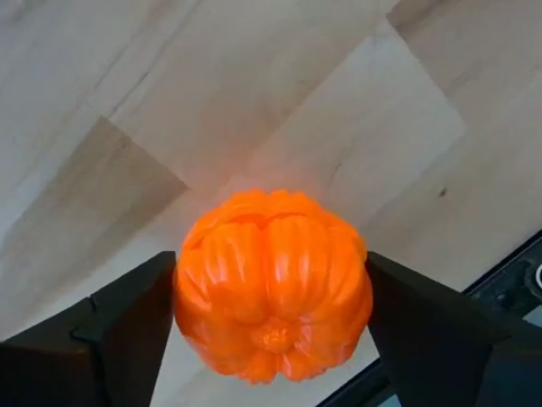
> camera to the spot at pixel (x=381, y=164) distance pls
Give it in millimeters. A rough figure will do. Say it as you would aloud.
One hundred thirteen millimetres.
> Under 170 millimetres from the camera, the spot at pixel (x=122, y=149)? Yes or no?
Yes.
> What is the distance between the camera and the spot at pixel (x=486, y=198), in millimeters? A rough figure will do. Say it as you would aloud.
One hundred twenty-five millimetres.
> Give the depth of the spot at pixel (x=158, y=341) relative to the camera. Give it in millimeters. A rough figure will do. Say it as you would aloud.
Eighty-six millimetres.
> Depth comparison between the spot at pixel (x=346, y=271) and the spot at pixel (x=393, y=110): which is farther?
The spot at pixel (x=393, y=110).
